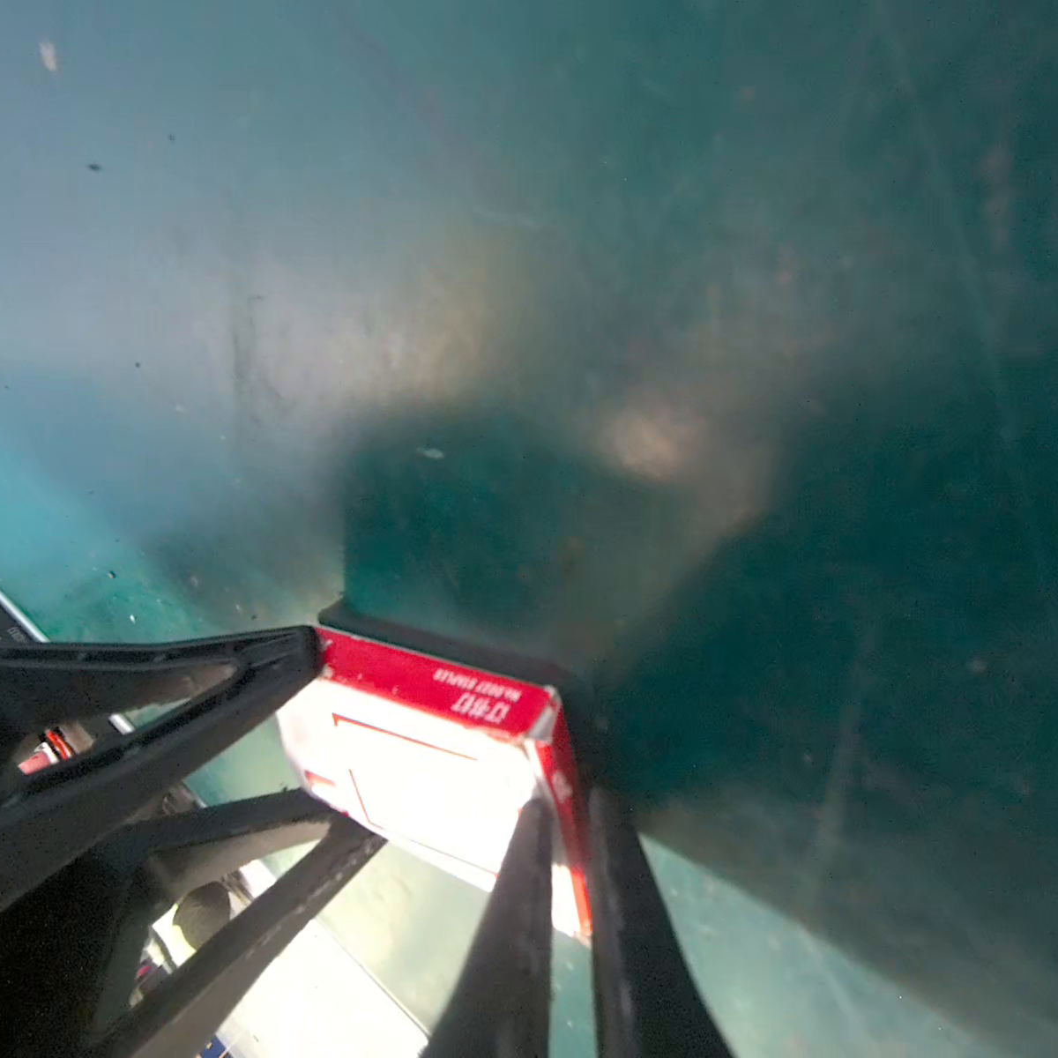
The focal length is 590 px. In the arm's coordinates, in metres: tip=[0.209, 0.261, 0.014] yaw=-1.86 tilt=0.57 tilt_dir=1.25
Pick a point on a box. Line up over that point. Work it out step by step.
Box: at (425, 743)
Going straight down, the gripper lands at: (583, 780)
Offset right in the image ~ -0.023 m
Offset up in the image ~ 0.007 m
Image right, in the arm's axes = (cos(yaw), sin(yaw)) = (cos(-1.86), sin(-1.86)) = (-0.285, -0.958)
Image up, in the arm's axes = (-sin(yaw), cos(yaw)) = (0.958, -0.285)
Move = offset right * image right + offset up * image up = -0.023 * (-0.285, -0.958) + 0.007 * (0.958, -0.285) = (0.013, 0.020) m
Target = tip + move = (0.209, 0.261) + (0.013, 0.020) = (0.222, 0.281) m
Length of the move = sqrt(0.013**2 + 0.020**2) = 0.024 m
Lined up to begin with (within 0.02 m)? 0.024 >= 0.02, so no
